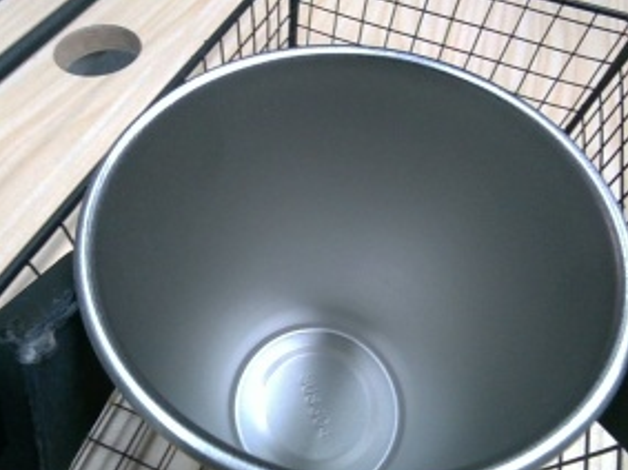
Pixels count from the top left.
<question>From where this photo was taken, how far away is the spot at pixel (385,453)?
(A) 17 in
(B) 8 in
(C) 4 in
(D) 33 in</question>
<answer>(C)</answer>
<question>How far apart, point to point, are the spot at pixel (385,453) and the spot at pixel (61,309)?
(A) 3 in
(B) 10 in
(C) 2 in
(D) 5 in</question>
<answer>(A)</answer>
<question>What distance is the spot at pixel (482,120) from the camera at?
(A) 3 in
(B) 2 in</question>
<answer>(A)</answer>
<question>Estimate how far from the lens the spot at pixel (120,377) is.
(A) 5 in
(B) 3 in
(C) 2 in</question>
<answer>(C)</answer>
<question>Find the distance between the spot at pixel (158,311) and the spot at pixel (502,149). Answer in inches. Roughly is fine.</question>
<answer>3 in.</answer>
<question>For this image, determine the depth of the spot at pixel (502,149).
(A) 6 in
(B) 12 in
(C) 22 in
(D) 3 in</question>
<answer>(D)</answer>
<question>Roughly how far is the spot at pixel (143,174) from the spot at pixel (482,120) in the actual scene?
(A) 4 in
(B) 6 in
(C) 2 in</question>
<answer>(C)</answer>
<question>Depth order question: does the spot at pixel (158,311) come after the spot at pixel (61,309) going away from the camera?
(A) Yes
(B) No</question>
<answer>(A)</answer>
